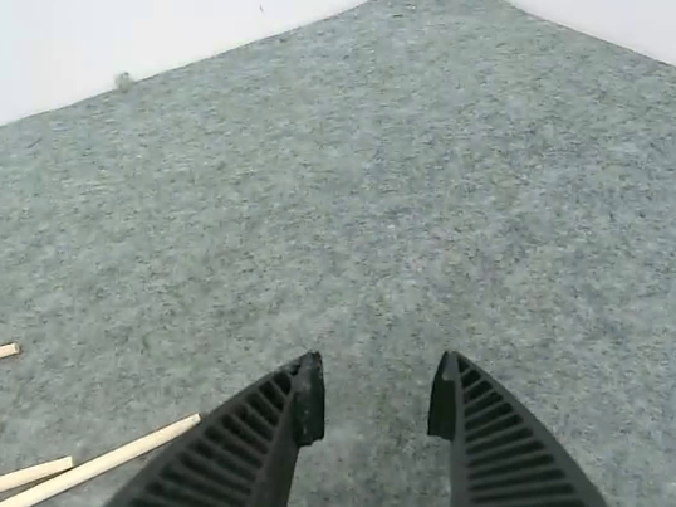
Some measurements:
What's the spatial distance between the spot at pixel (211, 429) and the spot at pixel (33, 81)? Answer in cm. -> Roughly 37.2 cm
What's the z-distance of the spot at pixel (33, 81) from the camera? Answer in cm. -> Roughly 39.1 cm
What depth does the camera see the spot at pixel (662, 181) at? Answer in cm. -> Roughly 27.9 cm
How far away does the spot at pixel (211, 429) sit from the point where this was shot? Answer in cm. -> Roughly 10.1 cm
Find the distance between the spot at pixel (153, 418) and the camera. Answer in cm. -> Roughly 22.1 cm
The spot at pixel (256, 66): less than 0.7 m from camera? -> Yes
